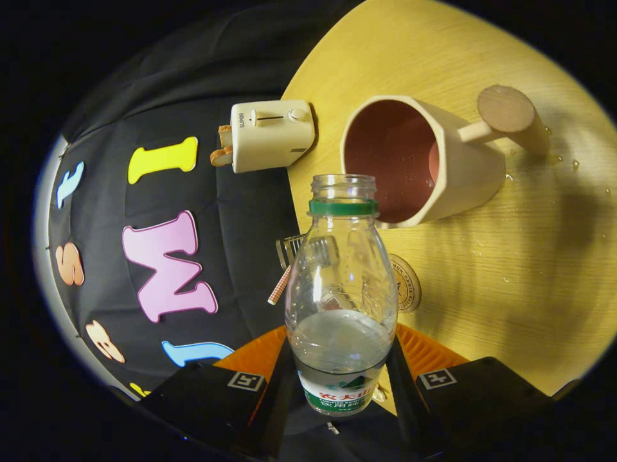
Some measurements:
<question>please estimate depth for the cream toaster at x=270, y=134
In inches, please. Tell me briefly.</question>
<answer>I'd estimate 13.1 inches.</answer>
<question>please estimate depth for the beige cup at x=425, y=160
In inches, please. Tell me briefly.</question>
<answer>I'd estimate 6.1 inches.</answer>
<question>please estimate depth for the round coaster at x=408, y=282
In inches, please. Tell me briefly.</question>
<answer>I'd estimate 9.2 inches.</answer>
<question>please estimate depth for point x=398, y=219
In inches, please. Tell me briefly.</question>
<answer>I'd estimate 4.2 inches.</answer>
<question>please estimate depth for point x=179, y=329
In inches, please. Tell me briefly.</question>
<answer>I'd estimate 20.8 inches.</answer>
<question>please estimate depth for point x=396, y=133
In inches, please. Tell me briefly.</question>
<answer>I'd estimate 5.0 inches.</answer>
